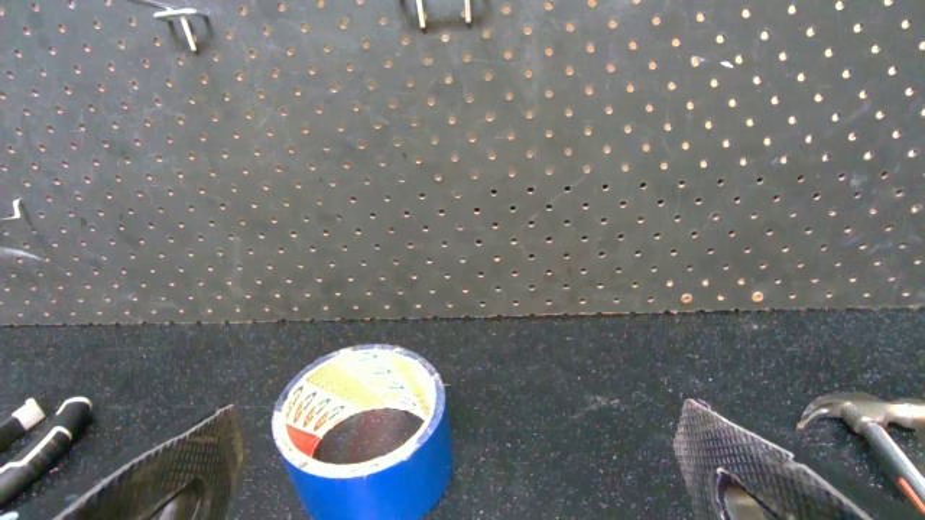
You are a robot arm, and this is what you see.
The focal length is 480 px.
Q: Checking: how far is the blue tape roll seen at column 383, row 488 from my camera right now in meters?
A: Approximately 0.216 m
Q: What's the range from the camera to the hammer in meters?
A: Approximately 0.258 m
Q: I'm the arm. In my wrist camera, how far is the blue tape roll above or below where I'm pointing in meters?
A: 0.119 m down
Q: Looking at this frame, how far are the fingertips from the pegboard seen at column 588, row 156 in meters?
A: Approximately 0.254 m
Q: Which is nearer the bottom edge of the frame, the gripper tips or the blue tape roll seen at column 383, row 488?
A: The blue tape roll seen at column 383, row 488
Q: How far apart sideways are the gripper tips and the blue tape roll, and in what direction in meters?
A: 0.036 m to the left
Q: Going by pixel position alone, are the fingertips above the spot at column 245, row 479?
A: Yes
